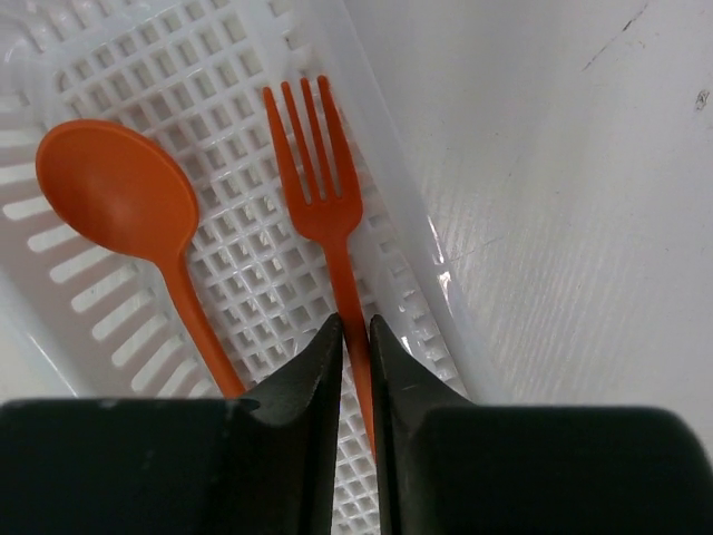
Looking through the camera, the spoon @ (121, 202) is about 12 centimetres away.
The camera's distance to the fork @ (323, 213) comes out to 13 centimetres.
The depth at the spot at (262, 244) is 14 centimetres.
